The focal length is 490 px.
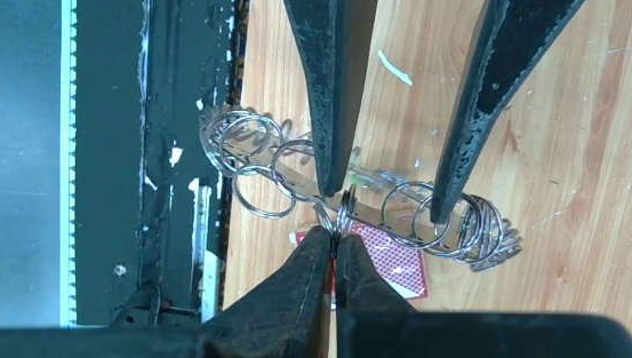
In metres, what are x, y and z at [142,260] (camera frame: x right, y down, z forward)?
(-0.138, 0.065, 0.403)

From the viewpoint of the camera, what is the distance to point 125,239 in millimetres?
401

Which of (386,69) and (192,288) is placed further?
(192,288)

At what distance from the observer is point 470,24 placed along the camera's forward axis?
343 mm

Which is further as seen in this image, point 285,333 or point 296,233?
point 296,233

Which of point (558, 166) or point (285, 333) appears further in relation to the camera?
point (558, 166)

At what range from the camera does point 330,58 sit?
0.11 metres

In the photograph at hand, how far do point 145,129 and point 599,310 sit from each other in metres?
0.38

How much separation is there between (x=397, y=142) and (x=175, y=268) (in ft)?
0.67

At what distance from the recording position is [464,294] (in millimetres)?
378

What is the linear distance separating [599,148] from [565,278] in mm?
103

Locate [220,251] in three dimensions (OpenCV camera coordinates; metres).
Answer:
(-0.076, 0.058, 0.399)

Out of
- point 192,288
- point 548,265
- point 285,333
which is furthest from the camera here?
point 192,288

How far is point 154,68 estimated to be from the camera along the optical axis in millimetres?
377

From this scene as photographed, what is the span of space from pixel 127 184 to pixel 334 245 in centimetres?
30.0

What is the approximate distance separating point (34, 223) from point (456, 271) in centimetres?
34.0

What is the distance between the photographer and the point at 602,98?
33.9cm

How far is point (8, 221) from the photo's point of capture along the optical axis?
1.360 ft

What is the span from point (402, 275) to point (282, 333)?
298mm

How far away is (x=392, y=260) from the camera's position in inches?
14.15

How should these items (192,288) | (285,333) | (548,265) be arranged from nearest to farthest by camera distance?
1. (285,333)
2. (548,265)
3. (192,288)

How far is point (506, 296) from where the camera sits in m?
0.37

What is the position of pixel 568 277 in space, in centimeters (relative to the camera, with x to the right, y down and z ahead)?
(19.6, 7.6, 36.5)
